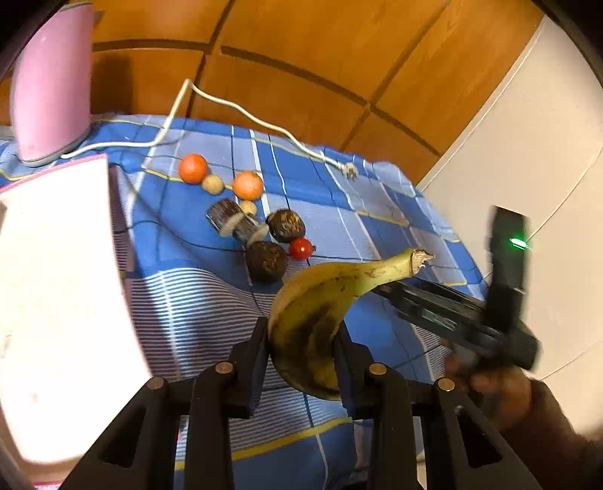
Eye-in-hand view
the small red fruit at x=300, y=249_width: 2.6 cm.
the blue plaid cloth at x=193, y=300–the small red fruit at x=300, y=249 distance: 13.2 cm.
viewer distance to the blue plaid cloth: 15.7 cm.
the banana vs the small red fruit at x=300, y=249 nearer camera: The banana.
